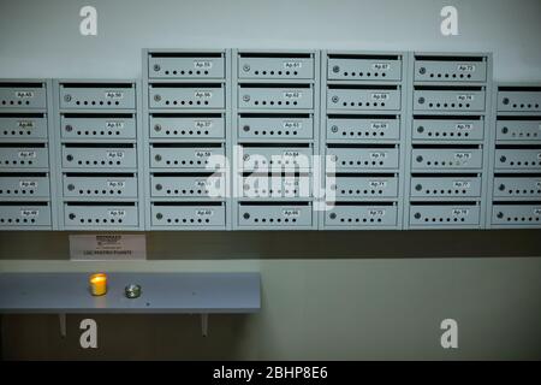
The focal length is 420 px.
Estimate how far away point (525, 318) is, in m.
1.81
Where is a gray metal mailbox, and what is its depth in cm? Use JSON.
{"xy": [97, 126], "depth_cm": 148.5}
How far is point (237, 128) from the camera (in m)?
1.48
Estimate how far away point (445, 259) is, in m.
1.77
